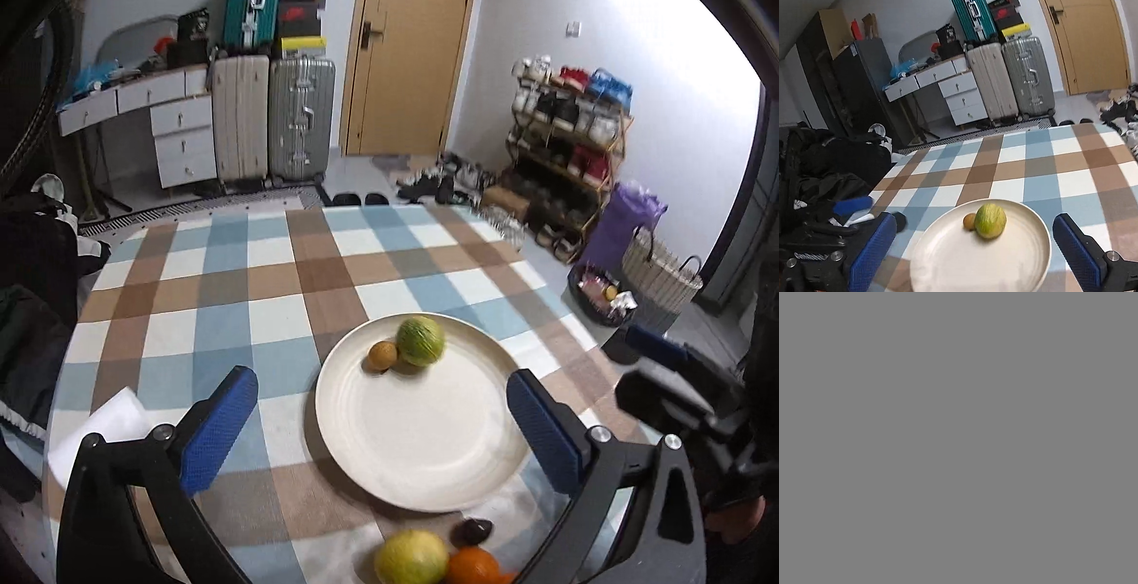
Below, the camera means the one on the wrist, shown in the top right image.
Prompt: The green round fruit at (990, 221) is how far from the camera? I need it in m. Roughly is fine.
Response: roughly 0.24 meters

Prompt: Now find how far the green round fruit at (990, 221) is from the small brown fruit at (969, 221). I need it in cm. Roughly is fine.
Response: roughly 4 centimeters

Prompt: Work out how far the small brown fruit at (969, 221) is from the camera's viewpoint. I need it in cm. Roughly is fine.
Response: roughly 28 centimeters

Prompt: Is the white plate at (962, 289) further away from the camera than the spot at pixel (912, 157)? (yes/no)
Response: no

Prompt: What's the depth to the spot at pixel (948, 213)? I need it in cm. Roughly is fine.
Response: roughly 31 centimeters

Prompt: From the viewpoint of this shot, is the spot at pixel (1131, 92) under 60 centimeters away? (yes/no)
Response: no

